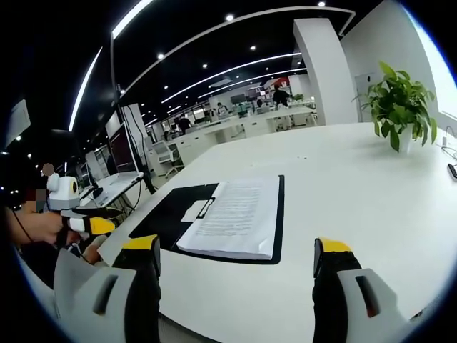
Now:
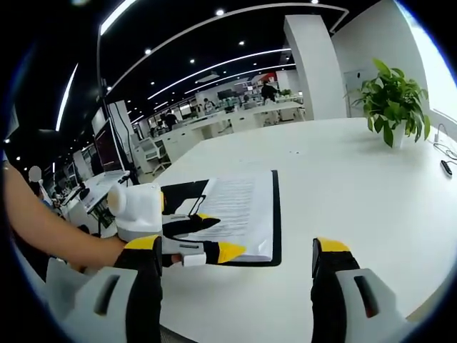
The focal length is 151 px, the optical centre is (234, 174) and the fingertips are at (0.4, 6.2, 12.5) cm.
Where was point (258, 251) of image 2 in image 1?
[258, 249]
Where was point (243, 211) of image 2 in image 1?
[249, 212]
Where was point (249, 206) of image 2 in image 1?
[254, 208]
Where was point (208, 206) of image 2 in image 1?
[216, 208]
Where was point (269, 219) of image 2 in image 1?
[272, 220]
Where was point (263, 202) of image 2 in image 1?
[268, 205]
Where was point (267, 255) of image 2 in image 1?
[267, 253]
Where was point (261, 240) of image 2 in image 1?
[262, 239]
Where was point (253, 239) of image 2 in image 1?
[255, 238]
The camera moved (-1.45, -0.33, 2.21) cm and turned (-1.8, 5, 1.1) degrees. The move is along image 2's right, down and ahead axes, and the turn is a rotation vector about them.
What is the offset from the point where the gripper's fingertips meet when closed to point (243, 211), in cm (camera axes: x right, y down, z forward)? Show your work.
Same point in image 1: (249, 212)
Lens distortion: small
With the camera's turn undone = (249, 212) rotated by (1.8, -5, -1.1) degrees = (236, 207)
Disparity in x = 236 - 243 = -7 px, too small to triangulate
Depth ~ 33.4 cm
Right of the camera = (x - centre x) * depth / focal length = (243 - 234) * 33.4 / 151 = 2.0 cm
Down from the camera = (y - centre y) * depth / focal length = (211 - 174) * 33.4 / 151 = 8.2 cm
From the fingertips = (right, down, depth) - fingertips = (2.0, 8.2, 33.4) - (0.4, 6.2, 12.5) = (1.6, 2.0, 20.9) cm
Would closing now pinch that exact spot? no
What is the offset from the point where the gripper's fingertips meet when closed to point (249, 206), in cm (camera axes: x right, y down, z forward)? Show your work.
Same point in image 1: (254, 208)
Lens distortion: small
With the camera's turn undone = (254, 208) rotated by (1.8, -5, -1.1) degrees = (241, 203)
Disparity in x = 241 - 249 = -8 px, too small to triangulate
Depth ~ 34.3 cm
Right of the camera ~ 3.5 cm
Down from the camera ~ 7.4 cm
From the fingertips = (right, down, depth) - fingertips = (3.5, 7.4, 34.3) - (0.4, 6.2, 12.5) = (3.1, 1.2, 21.8) cm
Would closing now pinch that exact spot? no
